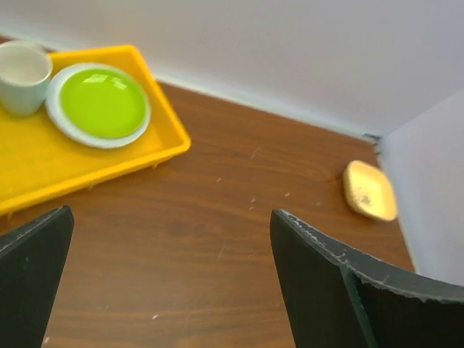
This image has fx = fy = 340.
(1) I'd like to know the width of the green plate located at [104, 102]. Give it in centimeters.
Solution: 15.0cm
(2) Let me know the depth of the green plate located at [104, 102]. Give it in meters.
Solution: 0.618m
